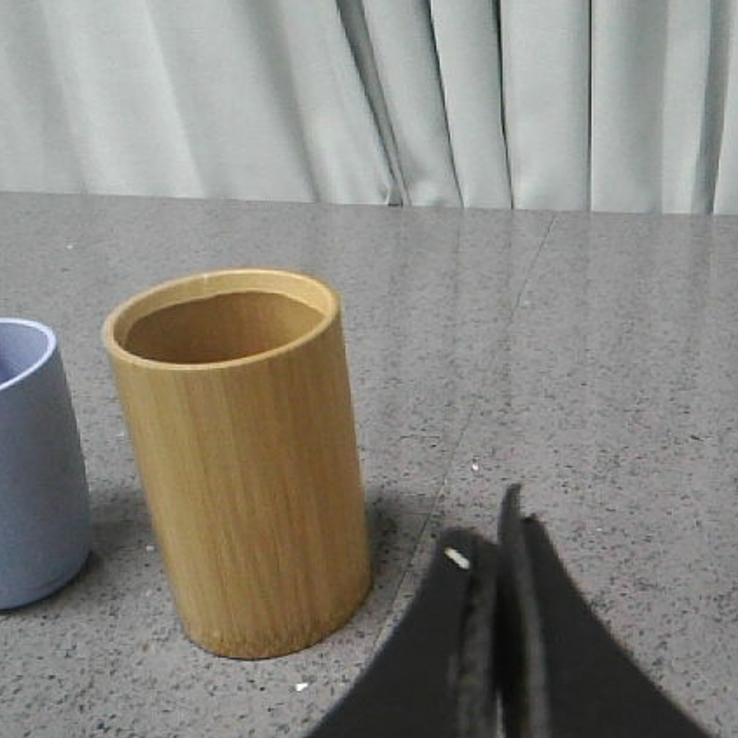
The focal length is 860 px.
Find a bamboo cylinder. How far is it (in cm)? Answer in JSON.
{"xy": [299, 573], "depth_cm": 32.0}
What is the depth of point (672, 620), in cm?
34.2
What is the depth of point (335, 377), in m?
0.308
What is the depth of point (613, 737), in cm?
6.8
